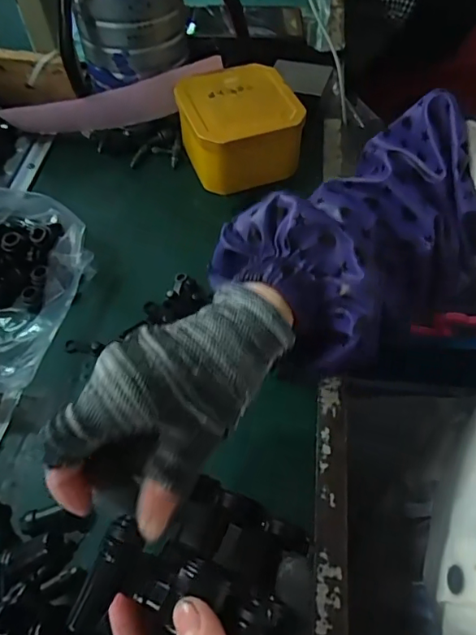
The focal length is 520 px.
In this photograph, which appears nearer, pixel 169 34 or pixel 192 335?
pixel 192 335

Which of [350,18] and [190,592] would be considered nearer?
[190,592]

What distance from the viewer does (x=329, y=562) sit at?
0.316 m

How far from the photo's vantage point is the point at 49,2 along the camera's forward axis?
0.447 metres

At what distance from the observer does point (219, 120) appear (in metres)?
0.433

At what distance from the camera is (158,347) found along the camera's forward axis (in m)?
0.236

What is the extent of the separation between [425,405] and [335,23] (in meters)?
0.485

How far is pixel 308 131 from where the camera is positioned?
51.2 cm

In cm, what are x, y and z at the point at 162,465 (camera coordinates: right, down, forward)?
(-3.2, 6.2, 23.1)

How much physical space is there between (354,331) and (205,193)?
25.7cm

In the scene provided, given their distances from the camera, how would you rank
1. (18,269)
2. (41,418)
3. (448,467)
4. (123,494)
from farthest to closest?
1. (18,269)
2. (41,418)
3. (448,467)
4. (123,494)

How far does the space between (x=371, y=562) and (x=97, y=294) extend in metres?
0.284

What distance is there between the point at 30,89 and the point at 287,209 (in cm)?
37.0

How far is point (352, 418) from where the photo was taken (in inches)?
22.16

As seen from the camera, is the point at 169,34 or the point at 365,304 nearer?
the point at 365,304

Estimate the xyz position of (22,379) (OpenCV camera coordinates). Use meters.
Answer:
(-0.141, 0.040, 0.359)

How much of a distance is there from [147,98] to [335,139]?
19.0cm

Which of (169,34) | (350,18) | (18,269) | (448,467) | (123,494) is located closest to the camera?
(123,494)

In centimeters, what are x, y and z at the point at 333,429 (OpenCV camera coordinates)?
(6.5, 7.5, 35.6)

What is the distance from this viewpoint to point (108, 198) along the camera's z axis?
0.471 m

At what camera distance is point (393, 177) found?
28.4 cm

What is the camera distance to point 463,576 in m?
0.248

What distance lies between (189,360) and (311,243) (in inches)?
3.48
